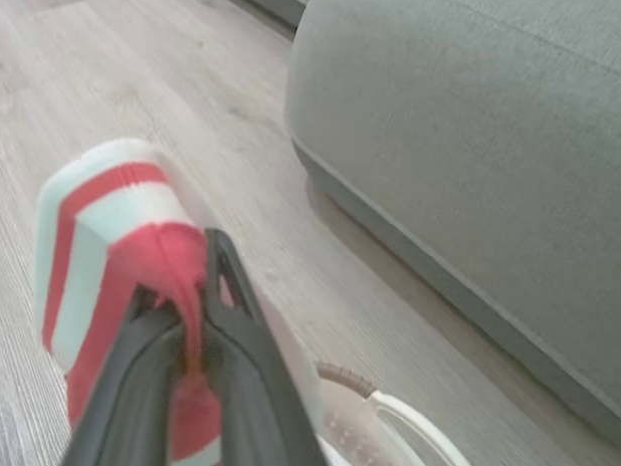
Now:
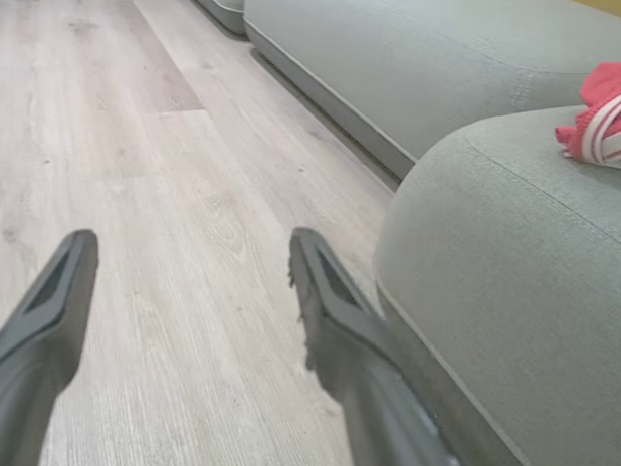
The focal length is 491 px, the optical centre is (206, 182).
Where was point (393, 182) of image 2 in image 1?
[292, 33]
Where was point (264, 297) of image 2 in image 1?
[187, 182]
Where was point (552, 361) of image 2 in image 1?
[471, 171]
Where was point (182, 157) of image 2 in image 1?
[70, 57]
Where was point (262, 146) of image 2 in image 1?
[155, 26]
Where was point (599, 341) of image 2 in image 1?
[514, 140]
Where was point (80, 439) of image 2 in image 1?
[26, 371]
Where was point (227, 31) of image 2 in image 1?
out of view
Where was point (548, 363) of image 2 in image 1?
[467, 174]
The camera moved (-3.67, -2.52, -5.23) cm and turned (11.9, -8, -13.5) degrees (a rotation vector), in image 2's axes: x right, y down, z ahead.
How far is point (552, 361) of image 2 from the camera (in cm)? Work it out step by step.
In image 1: (471, 171)
Lens distortion: too large to triangulate
Estimated depth ≈ 42.1 cm
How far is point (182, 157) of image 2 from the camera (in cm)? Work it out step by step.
In image 1: (70, 57)
Lens distortion: small
Without the rotation = (70, 57) rotated by (-11.9, 8, 13.5) degrees = (164, 144)
Parallax in x = 164 - 182 = -18 px
Pixels from centre = 164 - 206 = -42 px
Depth = (focal length * move right - pixels from centre * move ahead) / parallax = (491 * (-3.67) - (-42) * (-5.23)) / (-18) = (-1801.97 - 219.66) / (-18) = -2021.63 / (-18) = 112.3 cm
